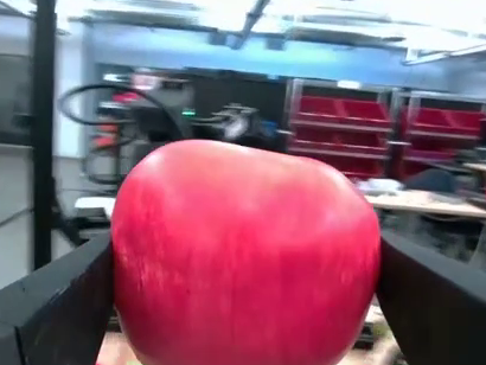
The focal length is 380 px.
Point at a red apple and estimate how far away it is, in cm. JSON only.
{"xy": [245, 231], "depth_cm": 8.0}
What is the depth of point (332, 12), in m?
4.43
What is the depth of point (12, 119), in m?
4.87
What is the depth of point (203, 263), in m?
0.08
